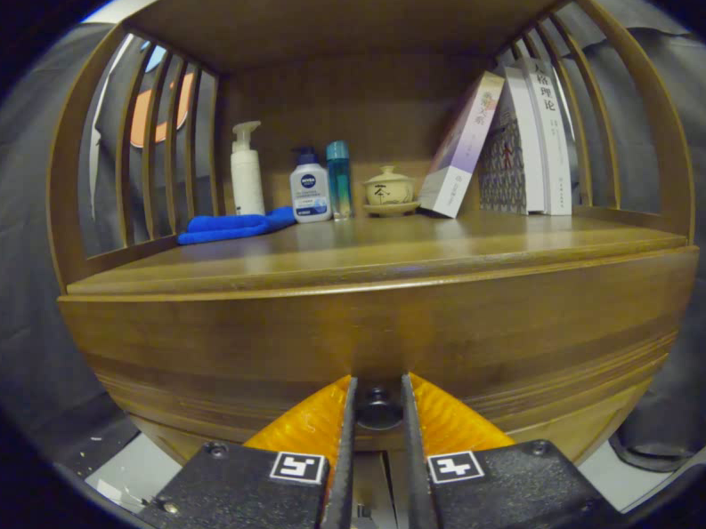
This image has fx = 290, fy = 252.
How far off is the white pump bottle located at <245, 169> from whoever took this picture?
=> Approx. 395 mm.
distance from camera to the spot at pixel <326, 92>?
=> Approx. 419 mm.
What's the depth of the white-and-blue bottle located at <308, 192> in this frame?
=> Approx. 434 mm.
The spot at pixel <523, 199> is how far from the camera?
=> Approx. 303 mm.
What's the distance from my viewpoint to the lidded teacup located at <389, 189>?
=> Approx. 386 mm.
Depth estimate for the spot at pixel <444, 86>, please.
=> Approx. 396 mm.
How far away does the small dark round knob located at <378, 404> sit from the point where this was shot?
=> Approx. 115 mm.
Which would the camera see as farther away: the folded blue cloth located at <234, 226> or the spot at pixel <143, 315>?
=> The folded blue cloth located at <234, 226>.
